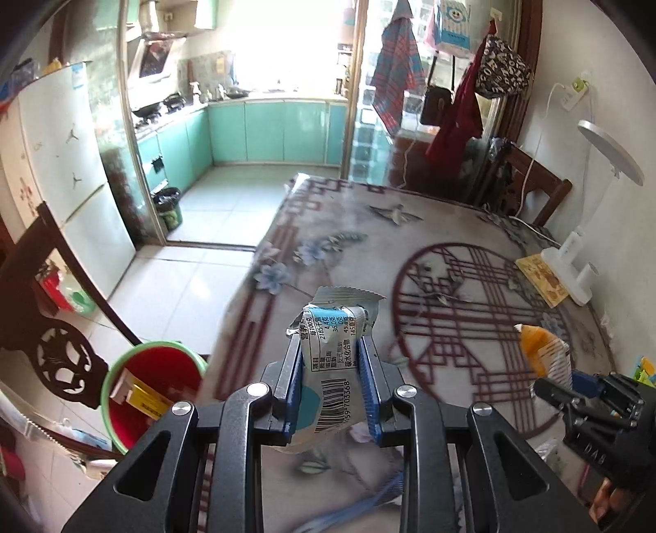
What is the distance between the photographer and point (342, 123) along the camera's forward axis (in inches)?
83.42

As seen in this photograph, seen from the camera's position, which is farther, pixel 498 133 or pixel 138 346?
pixel 498 133

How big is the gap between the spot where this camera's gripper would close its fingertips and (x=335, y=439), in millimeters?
195

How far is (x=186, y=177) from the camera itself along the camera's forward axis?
203.4 centimetres

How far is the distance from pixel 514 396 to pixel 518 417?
3.7 centimetres

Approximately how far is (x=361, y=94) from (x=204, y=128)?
203.3 cm

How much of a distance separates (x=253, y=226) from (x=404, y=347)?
5.334 feet

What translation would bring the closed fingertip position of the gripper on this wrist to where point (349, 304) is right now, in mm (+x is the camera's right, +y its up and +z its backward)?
(12, 19, -13)

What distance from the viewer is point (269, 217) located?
1.84 meters

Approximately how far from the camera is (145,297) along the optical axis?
1244 millimetres

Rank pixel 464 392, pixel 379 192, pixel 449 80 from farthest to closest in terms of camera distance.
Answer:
1. pixel 449 80
2. pixel 379 192
3. pixel 464 392

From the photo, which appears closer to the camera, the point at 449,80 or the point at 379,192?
the point at 379,192

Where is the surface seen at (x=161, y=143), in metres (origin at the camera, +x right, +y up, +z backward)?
(-1.360, 1.084, -1.510)

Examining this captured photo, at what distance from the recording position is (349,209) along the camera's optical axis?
0.58 metres

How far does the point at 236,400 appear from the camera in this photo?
72 mm

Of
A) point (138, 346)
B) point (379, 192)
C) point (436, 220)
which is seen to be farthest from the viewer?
point (379, 192)

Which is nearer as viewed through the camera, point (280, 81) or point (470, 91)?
point (470, 91)

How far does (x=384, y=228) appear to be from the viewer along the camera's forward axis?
0.53 m

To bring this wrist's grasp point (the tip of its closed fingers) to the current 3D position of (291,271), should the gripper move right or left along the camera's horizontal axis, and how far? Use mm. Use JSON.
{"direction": "left", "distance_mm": 62}

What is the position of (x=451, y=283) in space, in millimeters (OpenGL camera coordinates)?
(231, -13, -436)

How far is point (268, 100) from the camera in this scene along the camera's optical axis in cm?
199.5

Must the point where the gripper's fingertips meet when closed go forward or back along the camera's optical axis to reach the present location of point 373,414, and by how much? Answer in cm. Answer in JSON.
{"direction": "back", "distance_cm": 5.6}

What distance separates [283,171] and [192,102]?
1.35 meters

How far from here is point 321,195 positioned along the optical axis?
0.61 metres

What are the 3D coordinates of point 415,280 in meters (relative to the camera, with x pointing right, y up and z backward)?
(0.154, -0.006, -0.434)

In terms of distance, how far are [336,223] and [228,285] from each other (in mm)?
1029

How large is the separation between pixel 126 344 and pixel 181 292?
0.46 meters
